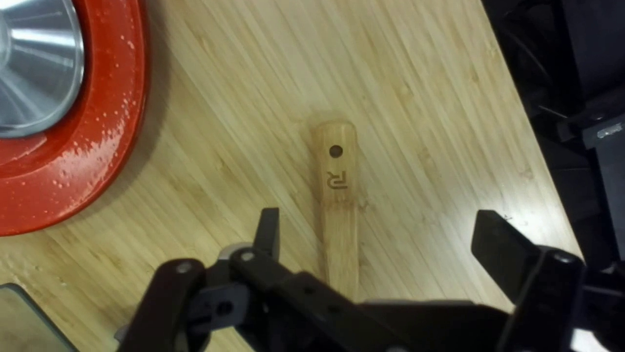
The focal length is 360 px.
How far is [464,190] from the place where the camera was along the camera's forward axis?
0.749 ft

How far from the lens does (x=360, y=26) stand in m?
0.195

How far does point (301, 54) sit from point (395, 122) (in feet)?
0.222

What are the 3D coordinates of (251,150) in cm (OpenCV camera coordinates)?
(-3.8, -1.7, 22.4)

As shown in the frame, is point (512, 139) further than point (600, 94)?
No

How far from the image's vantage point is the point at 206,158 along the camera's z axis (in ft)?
0.745

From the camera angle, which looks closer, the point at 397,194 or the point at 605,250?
the point at 397,194

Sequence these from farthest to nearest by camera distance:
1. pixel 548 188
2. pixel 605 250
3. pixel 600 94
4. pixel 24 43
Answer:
pixel 605 250 > pixel 600 94 > pixel 548 188 > pixel 24 43

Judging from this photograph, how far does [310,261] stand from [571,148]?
26.3 cm

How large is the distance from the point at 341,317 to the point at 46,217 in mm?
219

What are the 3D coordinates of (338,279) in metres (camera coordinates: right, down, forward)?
(0.018, 0.071, 0.248)

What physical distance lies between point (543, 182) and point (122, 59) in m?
0.254

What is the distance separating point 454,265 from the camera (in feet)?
0.821

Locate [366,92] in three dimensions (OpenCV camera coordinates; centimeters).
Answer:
(3.1, -4.9, 20.8)

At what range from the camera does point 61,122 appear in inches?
8.36

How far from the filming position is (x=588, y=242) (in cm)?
36.4

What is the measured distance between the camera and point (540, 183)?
22.3cm

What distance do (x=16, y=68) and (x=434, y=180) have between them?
0.250 metres

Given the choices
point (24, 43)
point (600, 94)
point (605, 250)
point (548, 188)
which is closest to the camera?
point (24, 43)

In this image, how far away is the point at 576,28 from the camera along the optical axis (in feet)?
0.936

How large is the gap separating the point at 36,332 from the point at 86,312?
0.076 meters

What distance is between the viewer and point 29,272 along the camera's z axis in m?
0.269

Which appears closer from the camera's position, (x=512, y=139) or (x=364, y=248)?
(x=512, y=139)
